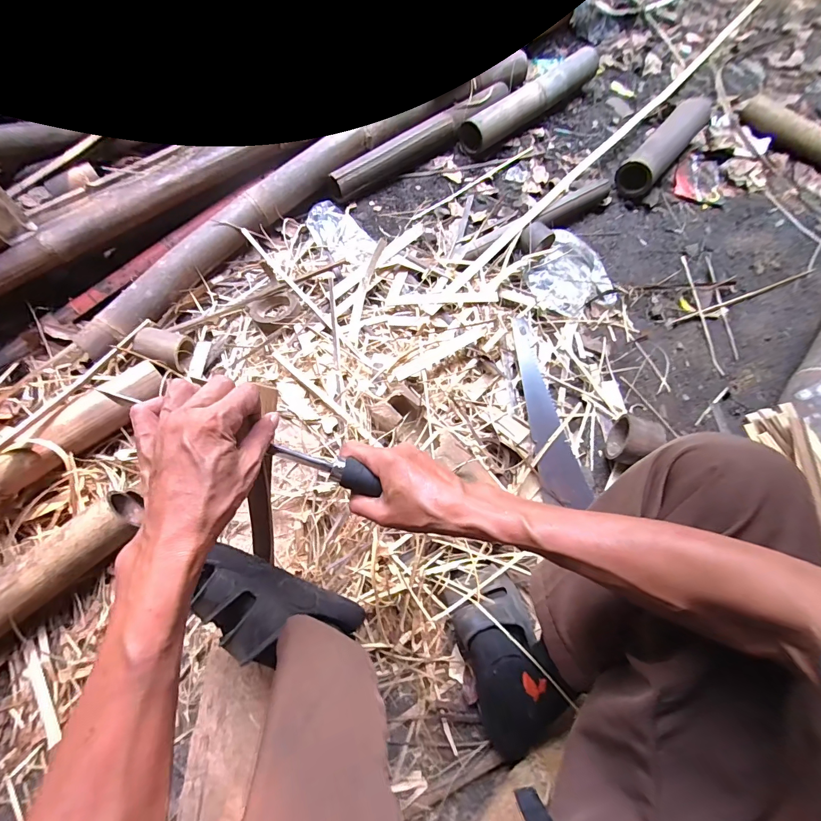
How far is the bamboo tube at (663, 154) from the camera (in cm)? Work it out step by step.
Edge pixels: (703, 97), (619, 196)
True span ≈ 32.1 cm
Span in the image = sqrt((703 - 619)^2 + (196 - 97)^2) = 130 px
Focal length ≈ 390 px
Depth = focal length * true span / span in the image = 390 * 32.1 / 130 = 96.3 cm
